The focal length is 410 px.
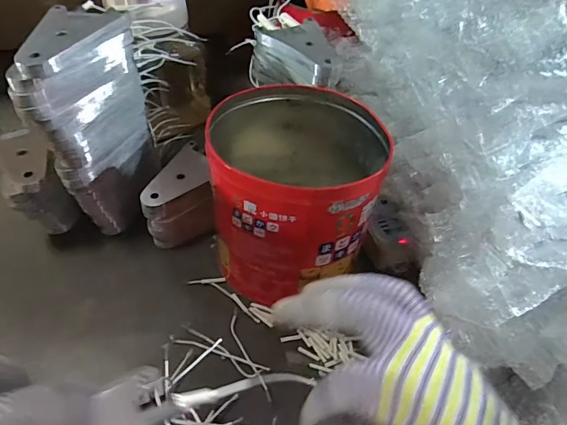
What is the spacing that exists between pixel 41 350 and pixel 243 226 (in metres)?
0.211

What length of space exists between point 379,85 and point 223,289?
0.268 meters

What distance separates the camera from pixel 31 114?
0.316 metres

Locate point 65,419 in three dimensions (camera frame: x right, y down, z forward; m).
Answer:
(-0.080, 0.076, 0.148)

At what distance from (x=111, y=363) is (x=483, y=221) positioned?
0.318 m

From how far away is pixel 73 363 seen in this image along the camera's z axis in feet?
1.138

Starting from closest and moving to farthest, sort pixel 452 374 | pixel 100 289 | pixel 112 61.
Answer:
pixel 452 374, pixel 112 61, pixel 100 289

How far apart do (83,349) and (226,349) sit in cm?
12.6

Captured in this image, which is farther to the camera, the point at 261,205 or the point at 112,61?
the point at 112,61

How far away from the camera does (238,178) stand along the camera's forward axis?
0.998 ft

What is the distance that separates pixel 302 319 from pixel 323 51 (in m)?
0.285

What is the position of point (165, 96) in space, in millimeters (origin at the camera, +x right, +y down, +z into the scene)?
(-165, -163, 576)

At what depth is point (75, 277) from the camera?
41.8 centimetres

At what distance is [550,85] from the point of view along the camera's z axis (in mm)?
289

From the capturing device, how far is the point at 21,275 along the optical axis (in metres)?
0.409

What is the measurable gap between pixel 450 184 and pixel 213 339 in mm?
243

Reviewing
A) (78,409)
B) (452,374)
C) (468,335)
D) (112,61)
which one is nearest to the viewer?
(78,409)

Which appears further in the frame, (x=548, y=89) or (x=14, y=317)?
(x=14, y=317)

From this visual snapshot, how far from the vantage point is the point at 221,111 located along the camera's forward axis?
35.9 centimetres

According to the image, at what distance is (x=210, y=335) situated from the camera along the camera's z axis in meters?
0.375

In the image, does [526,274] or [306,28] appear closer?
[526,274]

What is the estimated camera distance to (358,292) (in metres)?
0.209

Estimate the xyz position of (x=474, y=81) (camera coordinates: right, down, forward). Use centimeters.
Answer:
(13.3, -9.1, 29.2)
